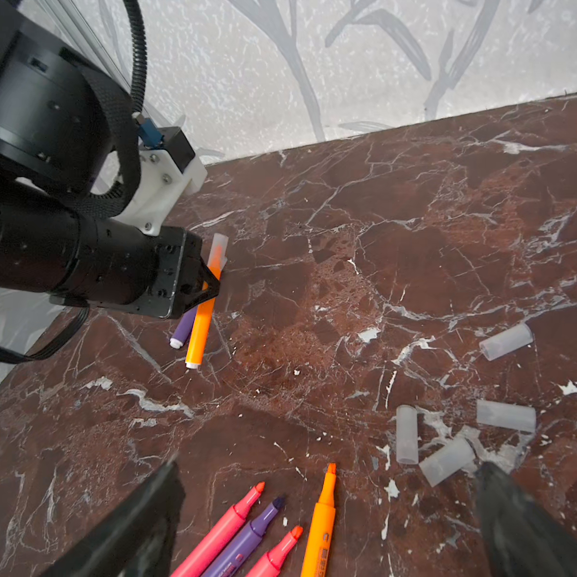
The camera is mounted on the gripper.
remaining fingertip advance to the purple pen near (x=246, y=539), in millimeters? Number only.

69

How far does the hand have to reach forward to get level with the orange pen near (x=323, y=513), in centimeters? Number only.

7.4

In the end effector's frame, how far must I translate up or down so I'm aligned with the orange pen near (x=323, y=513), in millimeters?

down 141

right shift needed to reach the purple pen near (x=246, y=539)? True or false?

False

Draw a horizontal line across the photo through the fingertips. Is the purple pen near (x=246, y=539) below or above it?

Below

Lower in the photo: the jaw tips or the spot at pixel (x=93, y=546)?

The spot at pixel (x=93, y=546)

